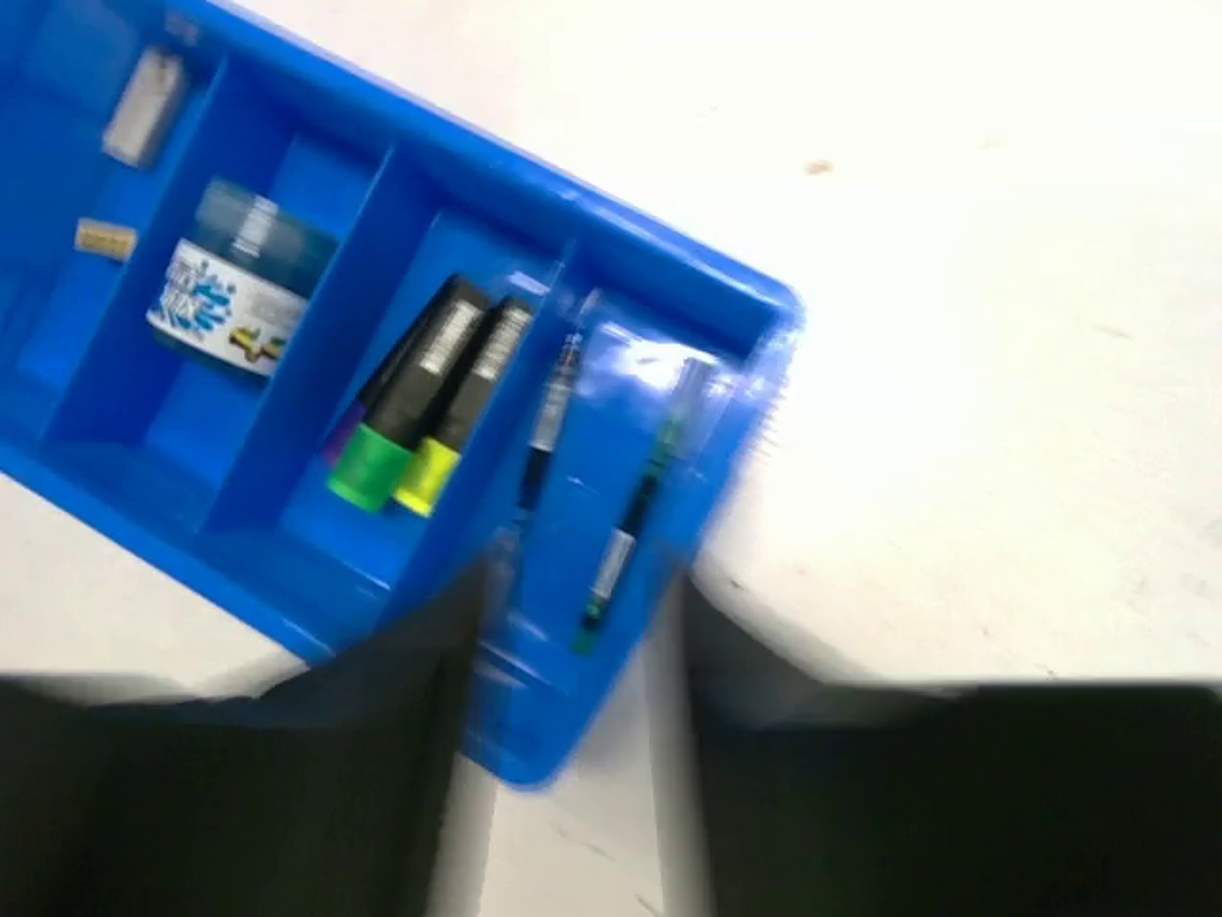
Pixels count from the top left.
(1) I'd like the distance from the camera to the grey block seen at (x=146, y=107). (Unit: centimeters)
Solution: Close to 35.6 cm.
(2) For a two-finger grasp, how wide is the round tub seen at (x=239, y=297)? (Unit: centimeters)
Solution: roughly 5.4 cm
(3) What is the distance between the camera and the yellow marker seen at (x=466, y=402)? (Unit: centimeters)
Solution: Maybe 33.2 cm.
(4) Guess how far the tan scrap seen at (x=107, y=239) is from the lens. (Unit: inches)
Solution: I'd estimate 13.6 in.
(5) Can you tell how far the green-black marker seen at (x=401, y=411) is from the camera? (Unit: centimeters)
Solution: Roughly 32.1 cm from the viewpoint.
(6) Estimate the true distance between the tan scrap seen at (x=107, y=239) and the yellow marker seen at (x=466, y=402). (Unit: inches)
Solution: Approximately 7.4 in.
